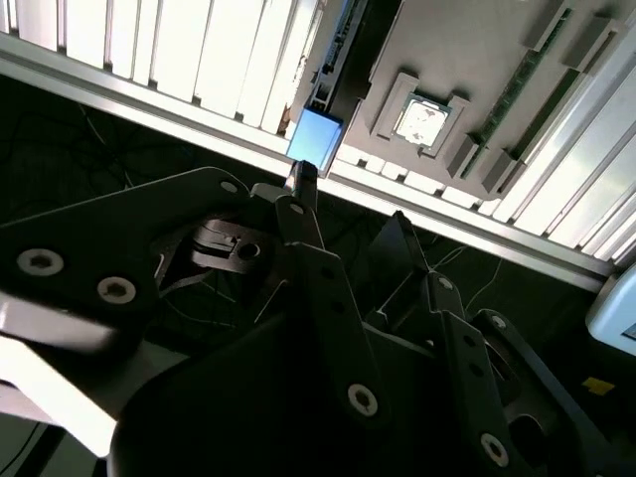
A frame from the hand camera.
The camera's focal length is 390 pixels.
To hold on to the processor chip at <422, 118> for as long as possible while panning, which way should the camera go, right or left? right
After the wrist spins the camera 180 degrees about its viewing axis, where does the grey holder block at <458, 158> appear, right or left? left
